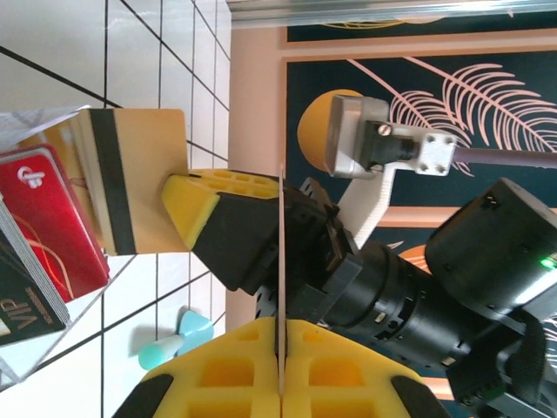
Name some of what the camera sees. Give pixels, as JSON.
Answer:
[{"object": "thin card", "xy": [281, 244]}]

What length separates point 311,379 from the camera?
68mm

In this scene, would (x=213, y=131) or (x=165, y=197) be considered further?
(x=213, y=131)

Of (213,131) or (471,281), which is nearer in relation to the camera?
(471,281)

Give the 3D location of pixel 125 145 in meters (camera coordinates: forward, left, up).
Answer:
(0.187, 0.082, 0.035)

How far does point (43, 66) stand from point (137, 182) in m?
0.12

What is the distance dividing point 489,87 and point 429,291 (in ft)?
2.18

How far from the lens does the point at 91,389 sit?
28.4 centimetres

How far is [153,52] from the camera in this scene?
1.236 feet

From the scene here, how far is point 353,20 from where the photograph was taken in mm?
714

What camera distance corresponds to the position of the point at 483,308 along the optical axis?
0.18 metres

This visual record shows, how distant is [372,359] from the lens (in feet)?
0.22

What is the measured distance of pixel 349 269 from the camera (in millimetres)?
159

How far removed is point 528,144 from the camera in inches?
26.63

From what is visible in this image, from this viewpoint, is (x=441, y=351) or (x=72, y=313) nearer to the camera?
(x=441, y=351)

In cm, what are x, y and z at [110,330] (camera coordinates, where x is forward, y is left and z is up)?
(31.0, 15.1, -10.8)

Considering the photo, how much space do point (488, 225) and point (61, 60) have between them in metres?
0.30

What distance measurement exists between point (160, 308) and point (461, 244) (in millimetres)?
341
